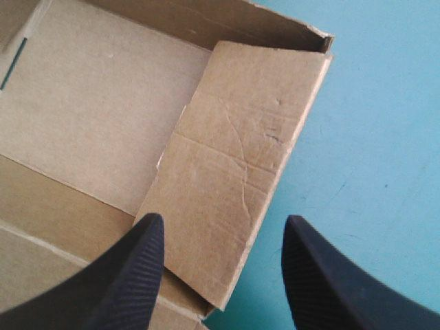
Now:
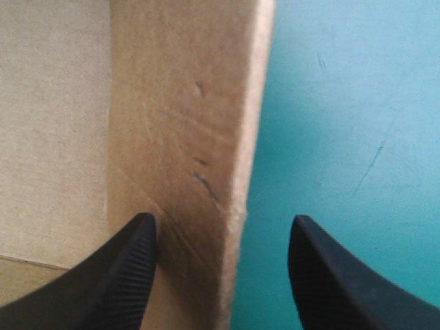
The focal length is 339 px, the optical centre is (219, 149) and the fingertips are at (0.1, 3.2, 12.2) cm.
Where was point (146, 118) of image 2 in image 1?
[227, 112]
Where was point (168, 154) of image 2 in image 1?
[244, 128]
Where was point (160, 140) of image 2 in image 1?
[238, 122]
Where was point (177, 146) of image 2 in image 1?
[253, 124]
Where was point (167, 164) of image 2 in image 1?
[241, 132]
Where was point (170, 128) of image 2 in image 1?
[249, 116]
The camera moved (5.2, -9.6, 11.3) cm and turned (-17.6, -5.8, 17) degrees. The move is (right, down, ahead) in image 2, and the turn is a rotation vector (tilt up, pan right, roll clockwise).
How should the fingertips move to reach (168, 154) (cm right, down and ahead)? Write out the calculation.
Same point in image 1: (244, 128)
Lens distortion: small
With the camera's turn undone = (244, 128) rotated by (17.6, 5.8, -17) degrees = (258, 6)
Parallax in y = 6 - 154 = -148 px
Pixels from centre = 6 - 149 = -143 px
Depth = (focal length · move down - pixels from centre · move ahead) / parallax = (339 · (-9.6) - (-143) · 11.3) / (-148) = (-3254.4 - (-1615.9)) / (-148) = -1638.5 / (-148) = 11.1 cm
Right of the camera = (x - centre x) · depth / focal length = (168 - 219) · 11.1 / 339 = -1.7 cm
Down from the camera = (y - centre y) · depth / focal length = (154 - 149) · 11.1 / 339 = 0.2 cm
From the fingertips = (right, down, depth) - fingertips = (-1.7, 0.2, 11.1) - (0.1, 3.2, 12.2) = (-1.8, -3.0, -1.1) cm
Between the fingers? no
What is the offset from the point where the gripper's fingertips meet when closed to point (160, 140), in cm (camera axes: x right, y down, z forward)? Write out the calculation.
Same point in image 1: (238, 122)
Lens distortion: small
With the camera's turn undone = (238, 122) rotated by (17.6, 5.8, -17) degrees = (249, 1)
Parallax in y = 1 - 140 = -139 px
Pixels from centre = 1 - 149 = -148 px
Depth = (focal length · move down - pixels from centre · move ahead) / parallax = (339 · (-9.6) - (-148) · 11.3) / (-139) = (-3254.4 - (-1672.4)) / (-139) = -1582 / (-139) = 11.4 cm
Right of the camera = (x - centre x) · depth / focal length = (160 - 219) · 11.4 / 339 = -2.0 cm
Down from the camera = (y - centre y) · depth / focal length = (140 - 149) · 11.4 / 339 = -0.3 cm
From the fingertips = (right, down, depth) - fingertips = (-2.0, -0.3, 11.4) - (0.1, 3.2, 12.2) = (-2.1, -3.5, -0.8) cm
Between the fingers? no
